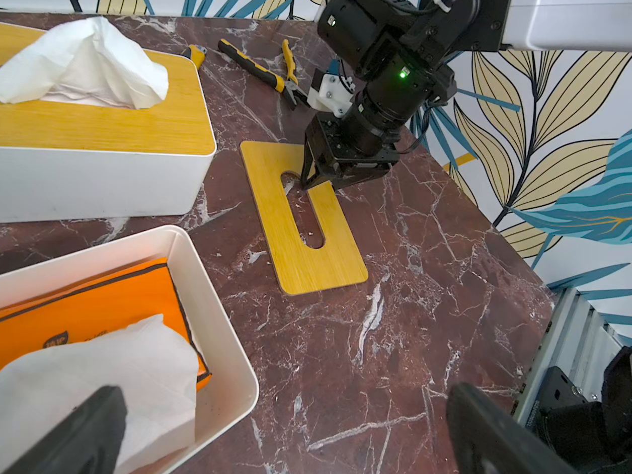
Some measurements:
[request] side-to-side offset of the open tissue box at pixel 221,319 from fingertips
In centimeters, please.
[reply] 4 centimeters to the left, more or less.
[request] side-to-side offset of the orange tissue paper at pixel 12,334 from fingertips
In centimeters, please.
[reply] 15 centimeters to the left, more or less.
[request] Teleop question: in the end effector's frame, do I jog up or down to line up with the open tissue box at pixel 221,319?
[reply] Shift down.
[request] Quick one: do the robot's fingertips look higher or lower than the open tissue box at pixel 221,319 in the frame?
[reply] In the frame, the robot's fingertips appear lower than the open tissue box at pixel 221,319.
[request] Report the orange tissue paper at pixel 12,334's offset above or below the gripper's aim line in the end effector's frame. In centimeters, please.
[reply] You'd move 6 centimeters down.
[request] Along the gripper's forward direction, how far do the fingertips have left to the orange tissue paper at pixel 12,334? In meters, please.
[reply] 0.08 meters ahead.
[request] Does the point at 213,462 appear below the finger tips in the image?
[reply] Yes.
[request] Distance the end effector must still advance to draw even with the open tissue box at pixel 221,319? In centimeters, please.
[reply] The open tissue box at pixel 221,319: 11 centimeters.
